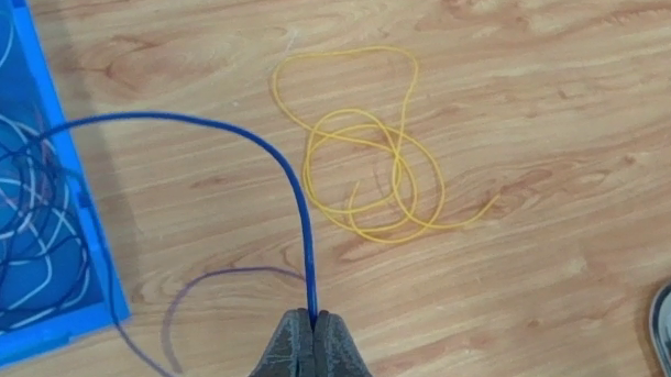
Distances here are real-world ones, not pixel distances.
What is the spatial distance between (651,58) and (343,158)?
326 millimetres

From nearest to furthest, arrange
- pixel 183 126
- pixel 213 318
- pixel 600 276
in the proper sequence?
pixel 213 318
pixel 183 126
pixel 600 276

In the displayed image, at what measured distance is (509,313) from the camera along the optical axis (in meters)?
0.58

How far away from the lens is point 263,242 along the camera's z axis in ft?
1.79

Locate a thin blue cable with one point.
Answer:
(306, 235)

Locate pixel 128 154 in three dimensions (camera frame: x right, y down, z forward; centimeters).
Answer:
(-15.8, -2.5, 54.4)

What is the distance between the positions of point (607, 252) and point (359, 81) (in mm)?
258

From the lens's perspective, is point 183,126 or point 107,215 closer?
point 107,215

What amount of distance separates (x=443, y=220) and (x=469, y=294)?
0.06 metres

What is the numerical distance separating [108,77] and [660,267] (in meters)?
0.49

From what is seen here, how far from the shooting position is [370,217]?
57.4 cm

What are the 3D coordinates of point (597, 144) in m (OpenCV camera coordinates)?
(0.234, -0.038, 0.646)

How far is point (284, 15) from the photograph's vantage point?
612 mm

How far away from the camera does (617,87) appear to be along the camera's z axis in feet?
2.20

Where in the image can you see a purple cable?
[250,268]

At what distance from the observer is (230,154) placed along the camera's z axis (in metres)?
0.56

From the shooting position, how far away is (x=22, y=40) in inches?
17.20

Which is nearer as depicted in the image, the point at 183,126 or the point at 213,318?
the point at 213,318

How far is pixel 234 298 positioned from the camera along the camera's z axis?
1.735 ft
